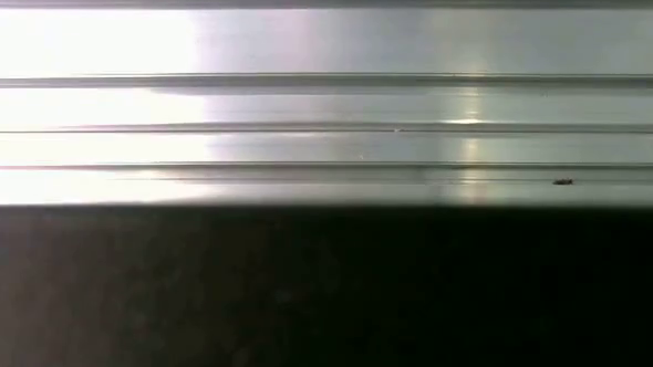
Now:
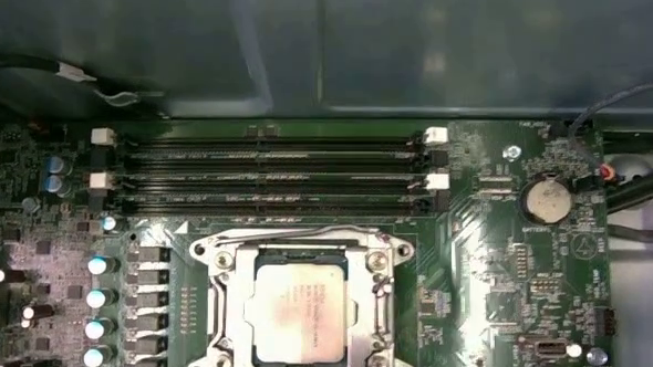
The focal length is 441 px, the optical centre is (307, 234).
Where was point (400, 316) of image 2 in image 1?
out of view
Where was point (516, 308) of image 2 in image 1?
out of view
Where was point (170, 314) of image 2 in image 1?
out of view
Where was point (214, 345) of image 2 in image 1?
out of view
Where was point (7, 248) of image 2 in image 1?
out of view
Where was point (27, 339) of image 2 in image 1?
out of view
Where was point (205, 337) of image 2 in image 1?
out of view
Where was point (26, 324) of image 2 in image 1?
out of view
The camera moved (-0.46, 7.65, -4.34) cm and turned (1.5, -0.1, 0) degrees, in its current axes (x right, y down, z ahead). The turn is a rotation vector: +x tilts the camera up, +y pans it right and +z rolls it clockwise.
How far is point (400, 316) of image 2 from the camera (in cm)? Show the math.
In image 1: out of view, so can't triangulate
Estimated depth ≈ 20.0 cm
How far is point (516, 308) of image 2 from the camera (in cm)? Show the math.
In image 1: out of view, so can't triangulate
Estimated depth ≈ 20.0 cm
